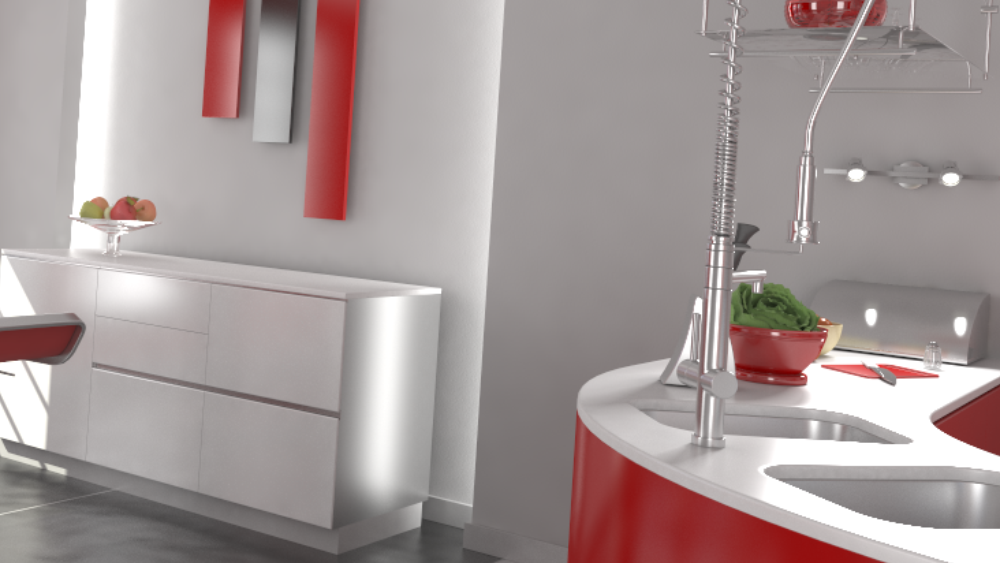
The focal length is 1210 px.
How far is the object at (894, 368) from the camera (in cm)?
282.5
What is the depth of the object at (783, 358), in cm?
257.2
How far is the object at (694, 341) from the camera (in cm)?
242.0
